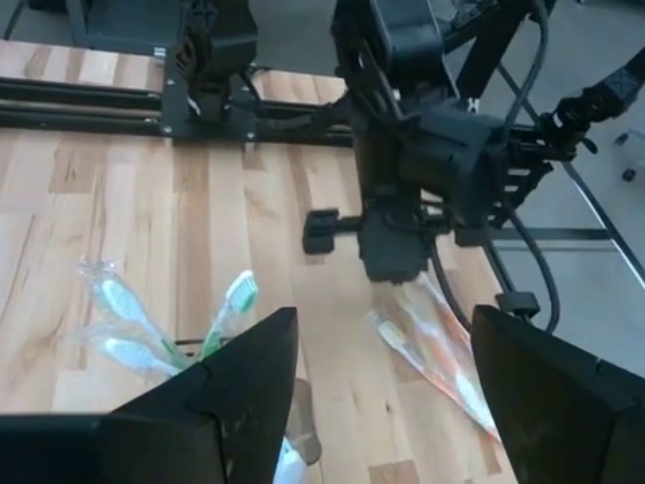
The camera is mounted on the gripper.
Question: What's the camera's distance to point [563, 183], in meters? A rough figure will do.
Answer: Estimated at 2.24 m.

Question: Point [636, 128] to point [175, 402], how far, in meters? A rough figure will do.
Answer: Roughly 3.40 m.

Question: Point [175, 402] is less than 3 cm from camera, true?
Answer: no

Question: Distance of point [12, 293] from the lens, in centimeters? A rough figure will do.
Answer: The depth is 43 cm.

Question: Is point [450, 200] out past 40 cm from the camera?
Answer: no

